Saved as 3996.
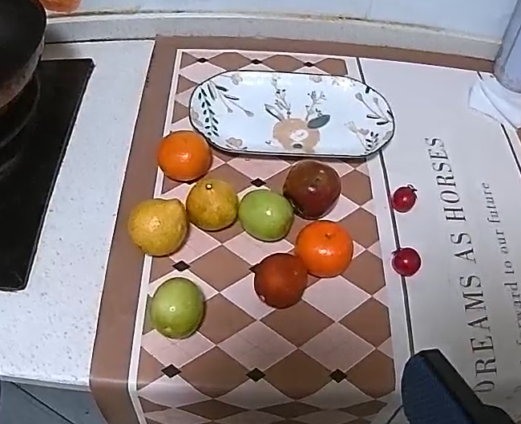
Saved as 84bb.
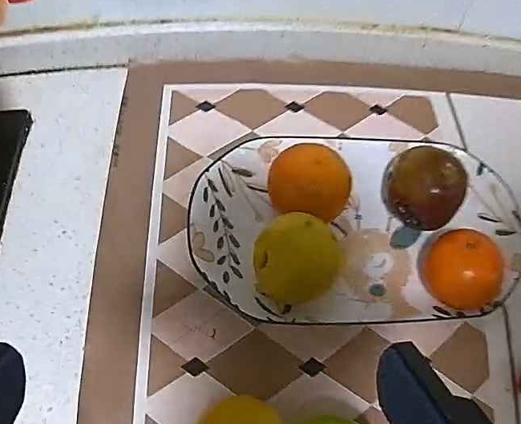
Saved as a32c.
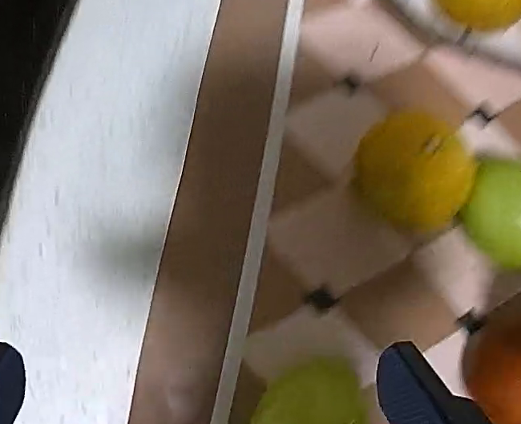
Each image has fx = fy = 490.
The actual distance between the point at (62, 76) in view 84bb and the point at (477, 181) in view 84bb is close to 42.0 cm.
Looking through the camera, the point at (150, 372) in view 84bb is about 33.4 cm away.
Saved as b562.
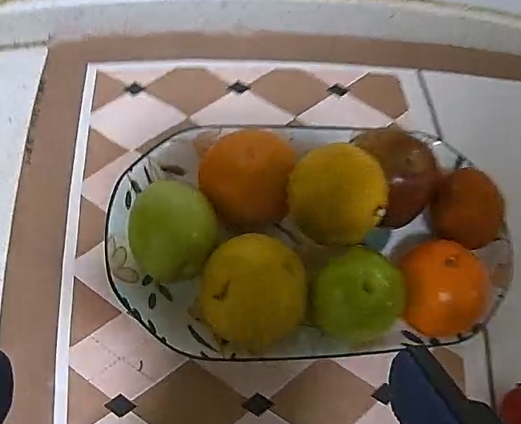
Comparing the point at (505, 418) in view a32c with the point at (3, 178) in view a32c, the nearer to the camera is the point at (505, 418) in view a32c.
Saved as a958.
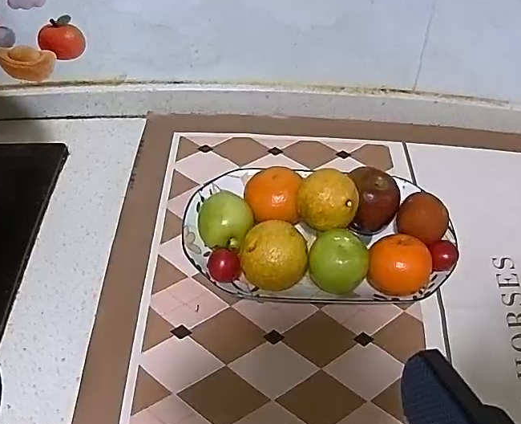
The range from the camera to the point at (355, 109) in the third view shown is 26.5 cm.
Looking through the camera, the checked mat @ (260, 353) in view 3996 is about 48.5 cm away.
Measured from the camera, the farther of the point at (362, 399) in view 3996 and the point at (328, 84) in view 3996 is the point at (328, 84) in view 3996.
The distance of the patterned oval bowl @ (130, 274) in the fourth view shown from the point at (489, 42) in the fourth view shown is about 40.7 cm.
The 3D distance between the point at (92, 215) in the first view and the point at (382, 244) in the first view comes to 34.7 cm.
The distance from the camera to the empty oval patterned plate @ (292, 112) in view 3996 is 67.6 cm.
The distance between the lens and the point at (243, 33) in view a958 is 55.0 cm.
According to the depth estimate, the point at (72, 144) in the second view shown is 42.9 cm from the camera.
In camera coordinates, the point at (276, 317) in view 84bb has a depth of 33.6 cm.
